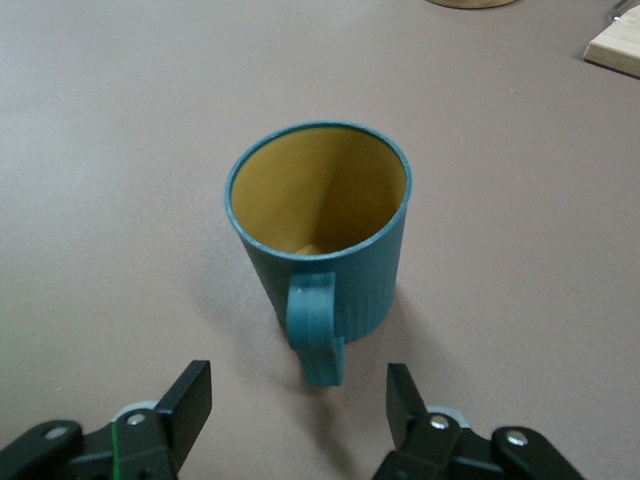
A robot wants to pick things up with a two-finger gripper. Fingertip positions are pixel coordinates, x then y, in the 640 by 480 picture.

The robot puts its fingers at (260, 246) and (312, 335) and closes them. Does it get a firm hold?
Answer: No

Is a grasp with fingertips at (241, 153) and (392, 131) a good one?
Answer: No

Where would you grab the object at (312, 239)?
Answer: [[233, 246], [419, 225]]

